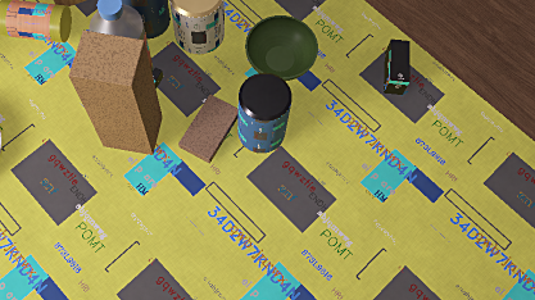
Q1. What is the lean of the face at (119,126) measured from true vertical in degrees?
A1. 0

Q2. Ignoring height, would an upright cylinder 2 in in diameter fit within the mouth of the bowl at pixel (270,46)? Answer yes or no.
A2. yes

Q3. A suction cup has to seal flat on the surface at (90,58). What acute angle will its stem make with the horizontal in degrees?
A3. 90

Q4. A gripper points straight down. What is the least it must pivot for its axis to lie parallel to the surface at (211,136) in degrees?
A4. 90

